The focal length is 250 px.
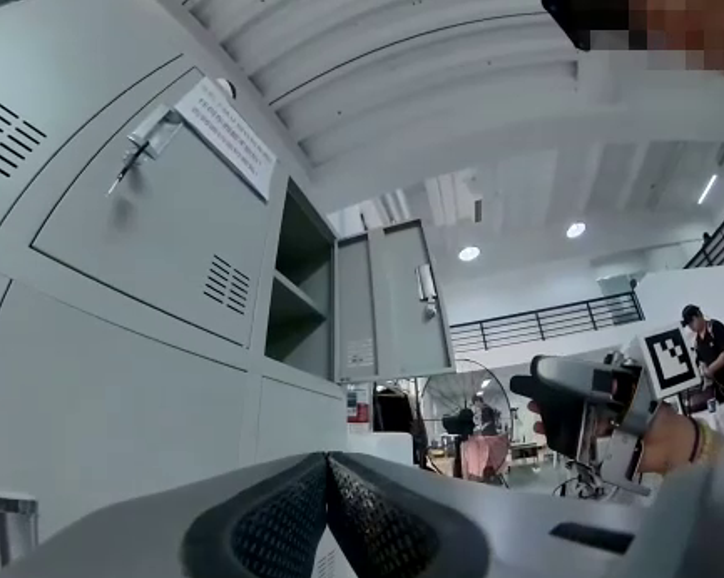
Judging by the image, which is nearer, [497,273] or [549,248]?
[549,248]

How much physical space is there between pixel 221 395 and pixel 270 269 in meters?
0.22

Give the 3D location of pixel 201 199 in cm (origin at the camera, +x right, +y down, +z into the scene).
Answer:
(-20.3, -12.5, 28.8)

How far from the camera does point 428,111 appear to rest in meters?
1.42

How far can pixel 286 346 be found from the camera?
673mm

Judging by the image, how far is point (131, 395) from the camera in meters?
0.15

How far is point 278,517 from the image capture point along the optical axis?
0.06 metres

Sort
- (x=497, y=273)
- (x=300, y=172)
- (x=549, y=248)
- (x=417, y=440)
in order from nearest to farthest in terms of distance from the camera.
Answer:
(x=300, y=172) < (x=417, y=440) < (x=549, y=248) < (x=497, y=273)

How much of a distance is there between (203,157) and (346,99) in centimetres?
138.2

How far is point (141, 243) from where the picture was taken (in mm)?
196

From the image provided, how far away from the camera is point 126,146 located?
0.19 meters

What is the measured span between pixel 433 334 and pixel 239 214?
1.424 feet

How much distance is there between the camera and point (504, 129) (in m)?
1.28

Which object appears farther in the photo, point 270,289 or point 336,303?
point 336,303

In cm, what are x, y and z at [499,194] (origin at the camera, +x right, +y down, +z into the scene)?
(266.8, -187.2, 472.9)

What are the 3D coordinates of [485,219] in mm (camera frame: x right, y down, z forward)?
(2623, -1506, 5271)

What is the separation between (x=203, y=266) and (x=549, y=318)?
741.0 cm

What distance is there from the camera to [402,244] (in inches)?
26.70

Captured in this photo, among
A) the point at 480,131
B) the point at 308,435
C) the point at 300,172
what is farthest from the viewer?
the point at 300,172

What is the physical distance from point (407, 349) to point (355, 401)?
235 millimetres

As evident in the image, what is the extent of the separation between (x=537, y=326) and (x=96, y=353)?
737.5 cm

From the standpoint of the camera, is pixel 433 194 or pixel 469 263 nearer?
pixel 433 194

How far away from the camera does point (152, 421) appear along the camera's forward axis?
15.7cm
